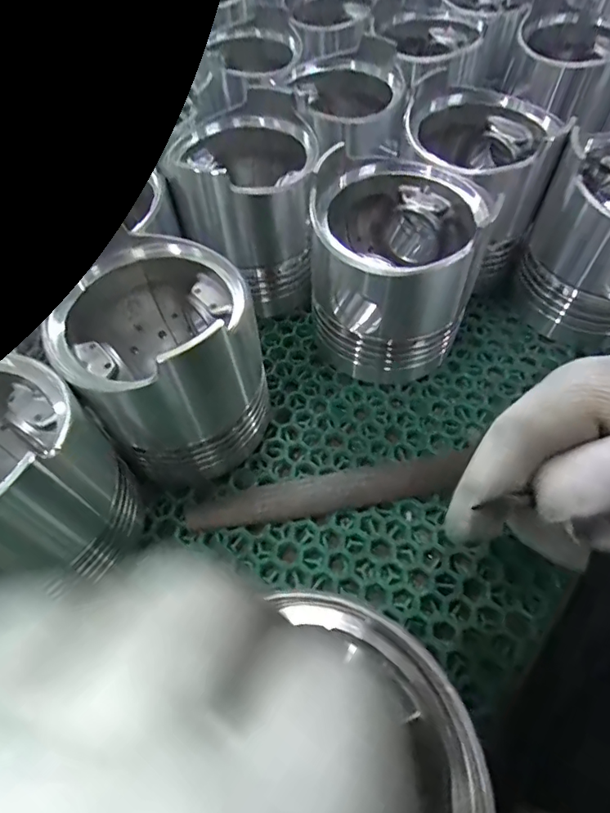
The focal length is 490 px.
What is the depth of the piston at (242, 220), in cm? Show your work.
Edge pixels: (261, 115), (261, 318)
Physical span ≈ 12.2 cm
Span in the image = 318 - 115 = 203 px
Distance from the camera = focal length × physical span / span in the image = 490 × 12.2 / 203 = 29.4 cm
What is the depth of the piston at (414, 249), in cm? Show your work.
Edge pixels: (402, 159), (402, 383)
Physical span ≈ 12.0 cm
Span in the image = 383 - 159 = 224 px
Distance from the camera = focal length × physical span / span in the image = 490 × 12.0 / 224 = 26.2 cm
